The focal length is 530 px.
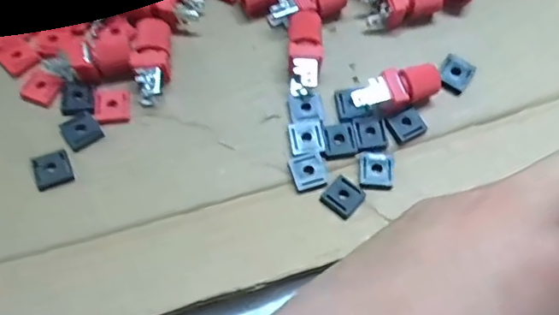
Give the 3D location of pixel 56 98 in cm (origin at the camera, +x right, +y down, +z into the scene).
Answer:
(-8.9, -2.4, 21.0)

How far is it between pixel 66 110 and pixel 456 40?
16.7 cm

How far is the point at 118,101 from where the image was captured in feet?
0.695

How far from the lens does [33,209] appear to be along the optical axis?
188 mm

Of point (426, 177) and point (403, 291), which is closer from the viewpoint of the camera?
point (403, 291)

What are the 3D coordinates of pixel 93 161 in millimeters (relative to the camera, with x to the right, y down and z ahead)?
(-71, 1, 202)

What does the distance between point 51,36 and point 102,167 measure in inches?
2.56

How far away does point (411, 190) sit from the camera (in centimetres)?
20.1

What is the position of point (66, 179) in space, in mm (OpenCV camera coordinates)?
(-80, 8, 197)

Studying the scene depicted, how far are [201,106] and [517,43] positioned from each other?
14.2 centimetres

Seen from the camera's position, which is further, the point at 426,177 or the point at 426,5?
the point at 426,5

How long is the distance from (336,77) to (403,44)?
1.36 inches

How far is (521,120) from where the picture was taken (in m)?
0.209

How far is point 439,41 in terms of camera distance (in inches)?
9.07

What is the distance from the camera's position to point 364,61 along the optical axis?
0.225 meters

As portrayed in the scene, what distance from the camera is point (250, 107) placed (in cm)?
21.7

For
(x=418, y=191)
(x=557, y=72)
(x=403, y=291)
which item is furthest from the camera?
(x=557, y=72)

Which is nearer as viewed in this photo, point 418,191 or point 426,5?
point 418,191

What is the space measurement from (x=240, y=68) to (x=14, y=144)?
94mm

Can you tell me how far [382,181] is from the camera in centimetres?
20.3

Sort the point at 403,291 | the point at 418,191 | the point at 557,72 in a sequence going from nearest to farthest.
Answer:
1. the point at 403,291
2. the point at 418,191
3. the point at 557,72

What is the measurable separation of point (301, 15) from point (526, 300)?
140mm

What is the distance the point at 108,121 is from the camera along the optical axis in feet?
0.684
